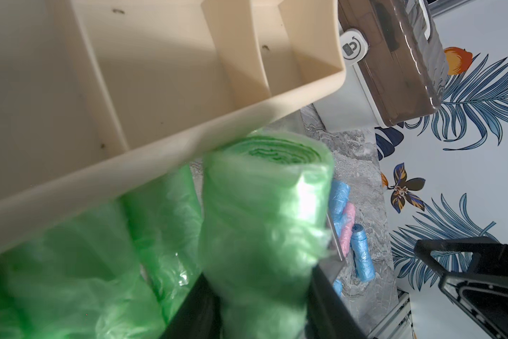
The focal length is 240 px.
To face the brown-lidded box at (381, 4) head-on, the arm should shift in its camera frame up.
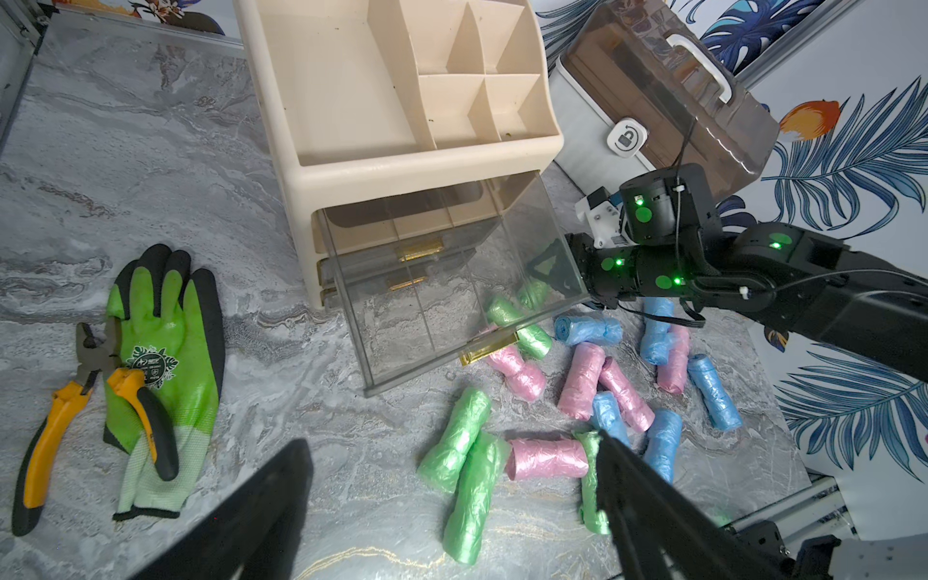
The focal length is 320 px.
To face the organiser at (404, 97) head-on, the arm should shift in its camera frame up.
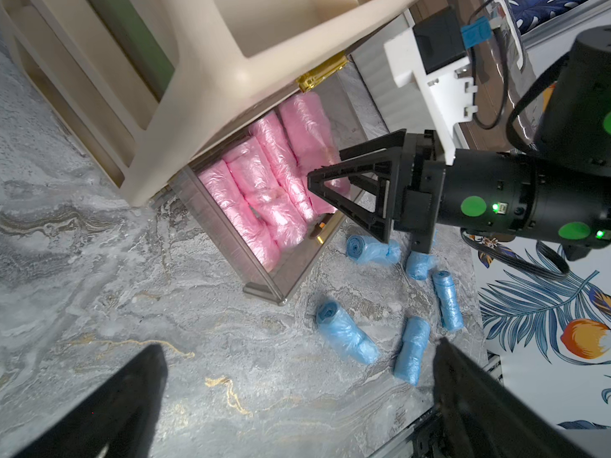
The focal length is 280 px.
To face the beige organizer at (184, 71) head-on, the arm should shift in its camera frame up.
